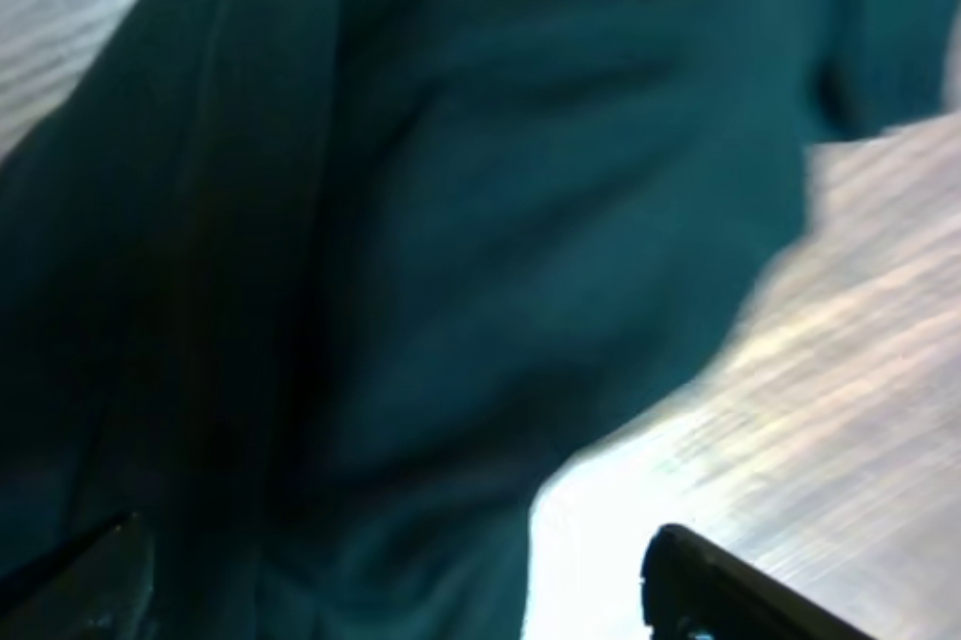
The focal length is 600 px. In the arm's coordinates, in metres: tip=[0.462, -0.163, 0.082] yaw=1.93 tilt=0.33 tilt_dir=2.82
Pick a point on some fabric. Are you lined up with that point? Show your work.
Fabric: at (272, 275)
Going straight down, the gripper lands at: (337, 387)
Error right in the image ≈ -0.017 m
Error up in the image ≈ 0.036 m
Image right, in the arm's axes = (cos(yaw), sin(yaw)) = (cos(1.93), sin(1.93)) = (-0.352, 0.936)
Image up, in the arm's axes = (-sin(yaw), cos(yaw)) = (-0.936, -0.352)
Move = error right * image right + error up * image up = -0.017 * (-0.352, 0.936) + 0.036 * (-0.936, -0.352) = (-0.028, -0.029) m
New position = tip + move = (0.462, -0.163) + (-0.028, -0.029) = (0.434, -0.192) m
Length of the move = sqrt((-0.028)^2 + (-0.029)^2) = 0.040 m
Lined up (within 0.02 m)? 0.040 >= 0.02, so no
